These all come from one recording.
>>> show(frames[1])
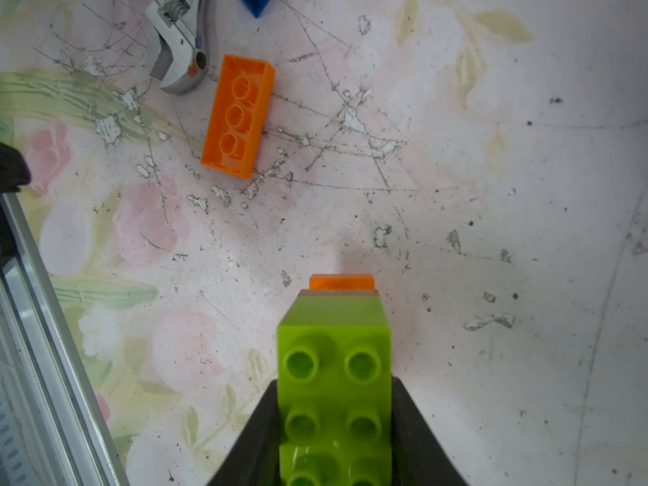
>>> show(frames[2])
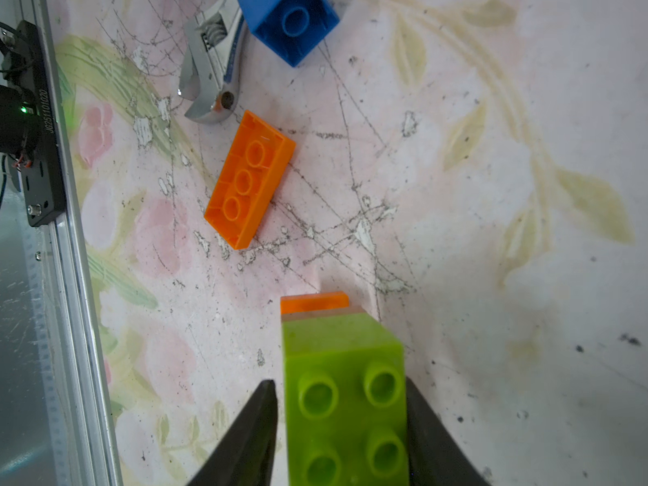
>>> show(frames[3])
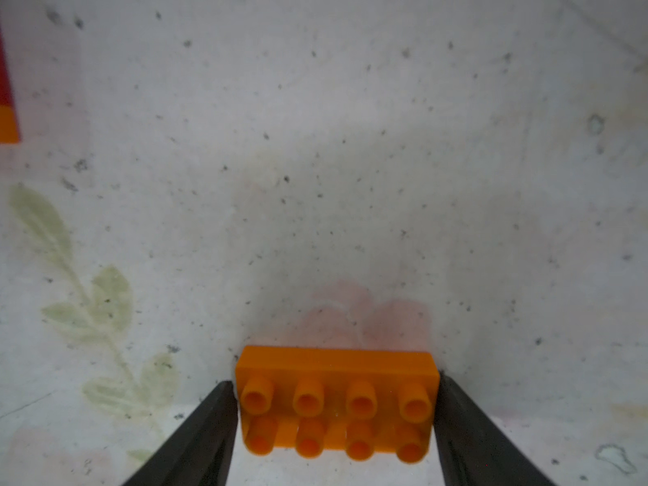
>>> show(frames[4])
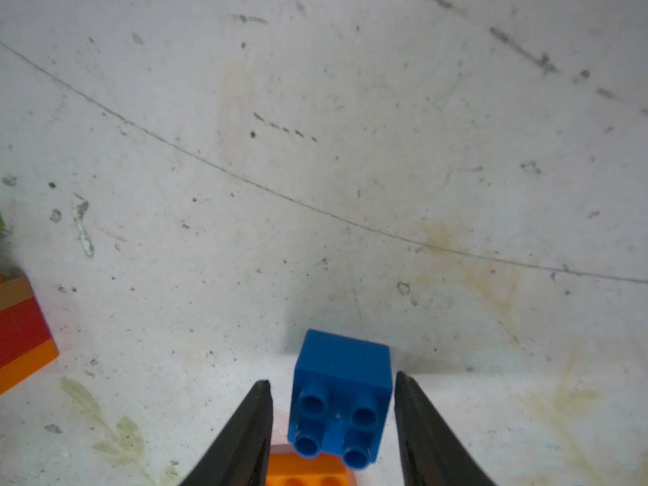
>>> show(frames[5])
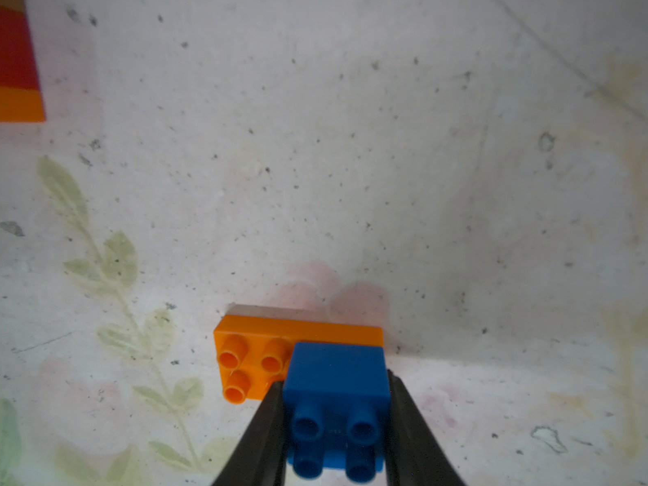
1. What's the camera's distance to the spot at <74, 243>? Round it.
About 11 cm.
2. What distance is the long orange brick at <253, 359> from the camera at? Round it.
About 10 cm.
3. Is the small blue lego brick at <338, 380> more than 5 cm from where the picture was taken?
Yes.
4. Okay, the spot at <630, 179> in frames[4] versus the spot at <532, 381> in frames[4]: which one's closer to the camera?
The spot at <630, 179> in frames[4].
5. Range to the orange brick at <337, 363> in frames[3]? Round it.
About 9 cm.
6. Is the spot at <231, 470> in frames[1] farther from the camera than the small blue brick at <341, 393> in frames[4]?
No.
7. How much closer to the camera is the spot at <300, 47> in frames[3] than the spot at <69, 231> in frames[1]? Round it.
17 cm.
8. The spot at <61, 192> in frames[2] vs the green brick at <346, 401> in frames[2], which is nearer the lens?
The green brick at <346, 401> in frames[2].
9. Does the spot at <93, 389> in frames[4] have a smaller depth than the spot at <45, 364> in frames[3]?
No.
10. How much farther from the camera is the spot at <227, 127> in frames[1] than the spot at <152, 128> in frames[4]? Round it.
8 cm.
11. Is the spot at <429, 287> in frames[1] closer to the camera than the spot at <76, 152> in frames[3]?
No.
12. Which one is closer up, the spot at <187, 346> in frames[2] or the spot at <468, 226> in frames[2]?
The spot at <468, 226> in frames[2].
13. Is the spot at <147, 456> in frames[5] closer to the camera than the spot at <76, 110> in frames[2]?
Yes.
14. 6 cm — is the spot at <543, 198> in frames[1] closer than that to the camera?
No.
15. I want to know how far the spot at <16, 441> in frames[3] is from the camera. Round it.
About 12 cm.
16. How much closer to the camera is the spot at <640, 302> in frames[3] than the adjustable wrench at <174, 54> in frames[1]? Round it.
10 cm.
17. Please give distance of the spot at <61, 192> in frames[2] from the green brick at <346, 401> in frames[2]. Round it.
About 36 cm.
